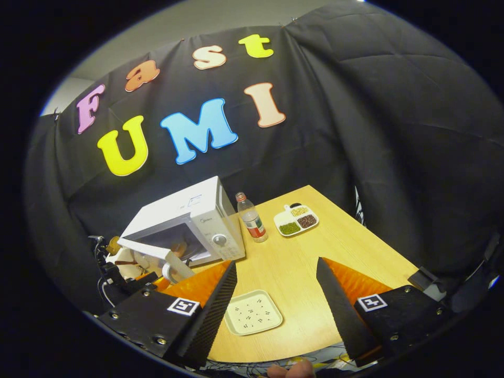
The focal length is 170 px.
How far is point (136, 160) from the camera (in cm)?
65.4
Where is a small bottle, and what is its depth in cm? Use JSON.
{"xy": [248, 211], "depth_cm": 53.1}
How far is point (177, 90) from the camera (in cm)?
61.4
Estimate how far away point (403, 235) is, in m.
0.632
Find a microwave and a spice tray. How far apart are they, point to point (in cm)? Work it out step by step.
Microwave: pixel (191, 219), depth ≈ 41.9 cm
Spice tray: pixel (296, 219), depth ≈ 62.3 cm
Gap across the image ≈ 31.6 cm
Depth gap = 62.3 - 41.9 = 20.4 cm
Distance = sqrt(gap across the image^2 + depth gap^2) = sqrt(31.6^2 + 20.4^2) = 37.6 cm
